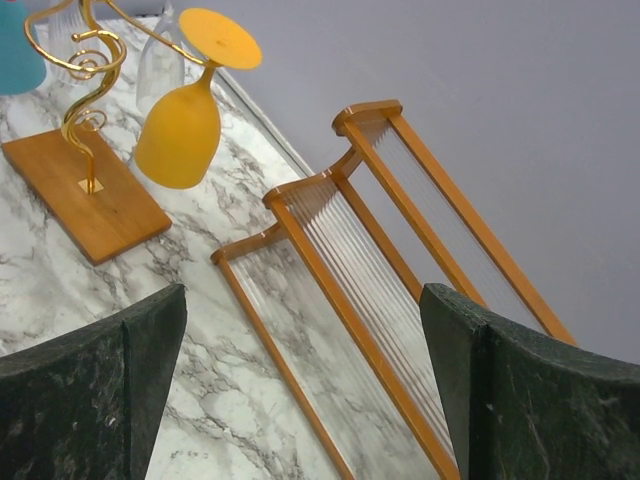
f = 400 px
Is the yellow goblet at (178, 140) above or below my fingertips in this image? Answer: above
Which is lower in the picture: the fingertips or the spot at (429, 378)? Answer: the spot at (429, 378)
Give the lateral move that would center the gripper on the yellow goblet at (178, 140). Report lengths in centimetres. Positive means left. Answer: 13.3
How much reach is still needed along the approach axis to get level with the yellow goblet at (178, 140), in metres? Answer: 0.250
